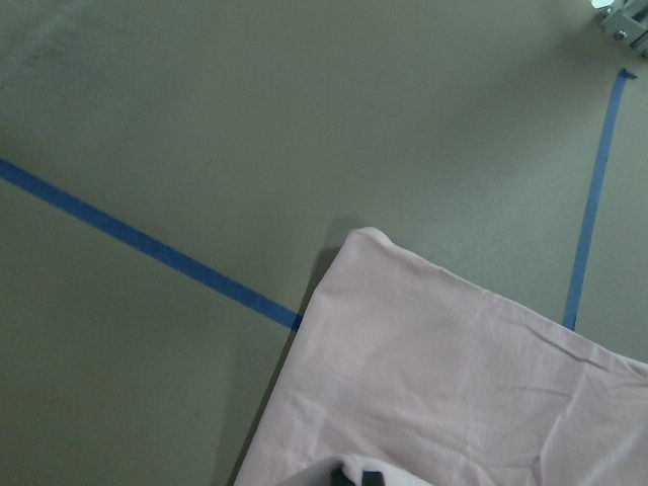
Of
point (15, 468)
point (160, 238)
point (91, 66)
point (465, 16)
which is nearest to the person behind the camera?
point (15, 468)

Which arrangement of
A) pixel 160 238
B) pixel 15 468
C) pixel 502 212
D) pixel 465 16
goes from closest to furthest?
pixel 15 468 < pixel 160 238 < pixel 502 212 < pixel 465 16

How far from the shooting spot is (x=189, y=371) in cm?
25.3

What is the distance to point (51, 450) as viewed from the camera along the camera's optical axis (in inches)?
8.88

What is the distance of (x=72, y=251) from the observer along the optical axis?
260 mm

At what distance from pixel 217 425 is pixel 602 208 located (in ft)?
1.067

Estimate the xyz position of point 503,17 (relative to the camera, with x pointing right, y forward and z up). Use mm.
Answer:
(158, 415, 202)

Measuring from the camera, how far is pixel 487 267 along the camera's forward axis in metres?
0.323

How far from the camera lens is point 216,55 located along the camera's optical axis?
0.327 meters

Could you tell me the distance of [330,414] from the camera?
0.864 ft

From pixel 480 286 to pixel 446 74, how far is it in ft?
0.570

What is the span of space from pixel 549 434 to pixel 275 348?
17.9cm

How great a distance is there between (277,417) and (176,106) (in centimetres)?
20.3

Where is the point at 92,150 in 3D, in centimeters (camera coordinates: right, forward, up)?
(-13.9, 28.2, 5.7)

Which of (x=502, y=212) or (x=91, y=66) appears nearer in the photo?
(x=91, y=66)

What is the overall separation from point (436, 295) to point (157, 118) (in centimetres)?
21.1

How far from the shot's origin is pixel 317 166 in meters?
0.316

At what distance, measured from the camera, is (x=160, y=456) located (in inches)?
9.30

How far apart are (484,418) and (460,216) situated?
0.439ft

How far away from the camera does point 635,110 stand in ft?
1.371

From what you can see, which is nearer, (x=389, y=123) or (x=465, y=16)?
(x=389, y=123)

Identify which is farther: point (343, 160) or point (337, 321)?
point (343, 160)

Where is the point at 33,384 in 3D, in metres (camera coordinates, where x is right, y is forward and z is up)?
(-0.145, 0.234, -0.069)
